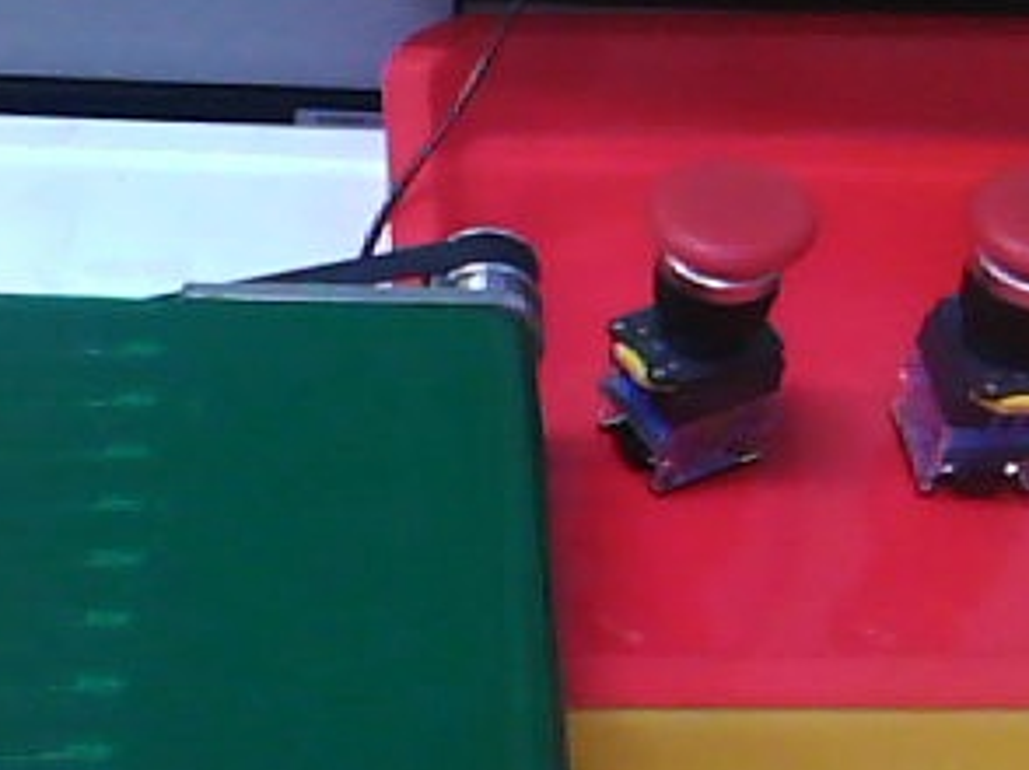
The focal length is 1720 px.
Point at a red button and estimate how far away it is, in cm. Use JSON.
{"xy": [736, 225], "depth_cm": 38.0}
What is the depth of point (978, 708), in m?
0.35
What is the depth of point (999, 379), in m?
0.40
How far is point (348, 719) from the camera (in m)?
0.30
